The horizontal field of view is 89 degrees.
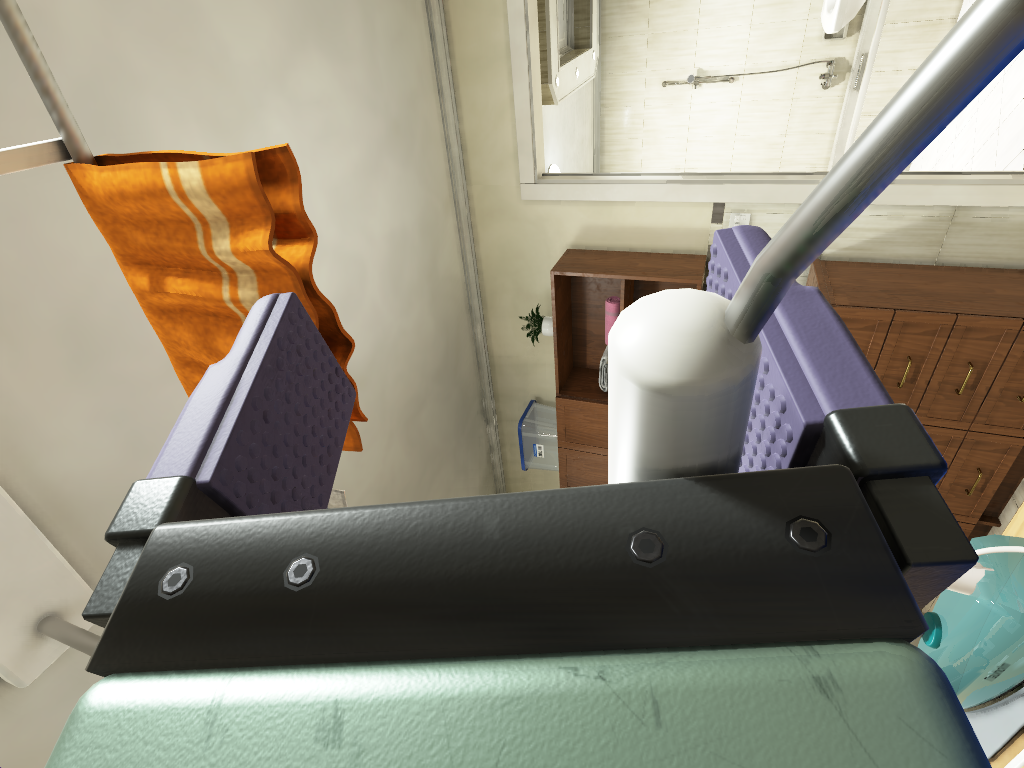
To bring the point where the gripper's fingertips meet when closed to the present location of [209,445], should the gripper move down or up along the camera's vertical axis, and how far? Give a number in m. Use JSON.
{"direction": "down", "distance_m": 0.026}

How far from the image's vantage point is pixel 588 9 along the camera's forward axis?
12.957 ft

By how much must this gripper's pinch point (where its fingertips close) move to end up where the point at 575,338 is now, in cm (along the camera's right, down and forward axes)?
(36.1, -24.3, 283.9)

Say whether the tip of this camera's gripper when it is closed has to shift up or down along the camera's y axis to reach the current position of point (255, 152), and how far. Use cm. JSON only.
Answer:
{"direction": "up", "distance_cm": 23.7}

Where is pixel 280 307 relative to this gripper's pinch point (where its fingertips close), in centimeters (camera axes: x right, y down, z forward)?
(-5.2, -0.2, -1.2)

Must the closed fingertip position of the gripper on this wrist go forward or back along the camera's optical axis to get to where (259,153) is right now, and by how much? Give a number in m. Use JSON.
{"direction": "forward", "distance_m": 0.440}

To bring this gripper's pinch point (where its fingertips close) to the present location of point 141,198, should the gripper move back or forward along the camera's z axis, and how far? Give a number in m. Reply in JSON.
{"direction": "forward", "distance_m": 0.474}

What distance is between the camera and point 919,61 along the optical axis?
3.626 metres

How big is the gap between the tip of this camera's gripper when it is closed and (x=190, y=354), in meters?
0.782

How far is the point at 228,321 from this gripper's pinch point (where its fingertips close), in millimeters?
688

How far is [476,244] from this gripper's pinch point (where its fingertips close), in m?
2.851

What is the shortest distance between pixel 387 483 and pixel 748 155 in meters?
4.506

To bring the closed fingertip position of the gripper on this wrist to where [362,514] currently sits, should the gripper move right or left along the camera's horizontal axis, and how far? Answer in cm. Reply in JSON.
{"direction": "left", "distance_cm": 1.9}

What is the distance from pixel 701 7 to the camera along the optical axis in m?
4.404

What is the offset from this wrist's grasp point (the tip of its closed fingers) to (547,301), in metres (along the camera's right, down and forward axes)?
(0.199, -0.444, 2.784)

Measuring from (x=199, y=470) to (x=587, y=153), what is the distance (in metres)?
5.551

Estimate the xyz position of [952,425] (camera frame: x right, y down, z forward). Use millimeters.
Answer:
(1717, 162, 2040)

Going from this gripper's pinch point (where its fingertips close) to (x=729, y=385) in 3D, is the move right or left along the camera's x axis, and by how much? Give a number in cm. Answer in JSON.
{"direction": "right", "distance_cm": 2.5}

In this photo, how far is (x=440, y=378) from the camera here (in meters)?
2.844

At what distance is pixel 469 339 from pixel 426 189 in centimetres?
94.0
